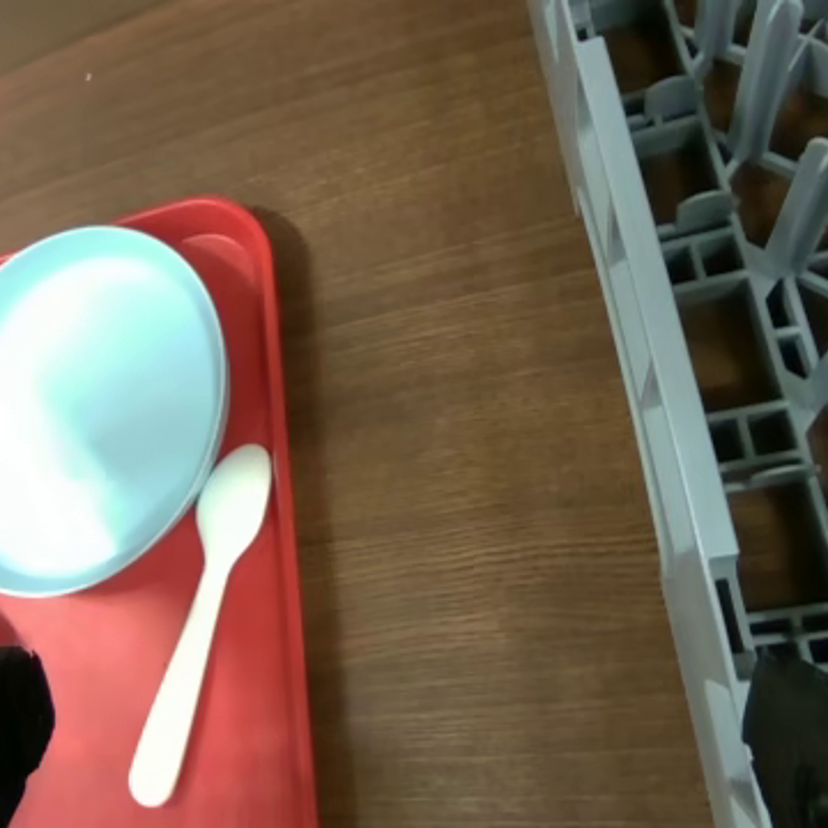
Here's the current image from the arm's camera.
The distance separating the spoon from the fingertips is 9.6 inches.
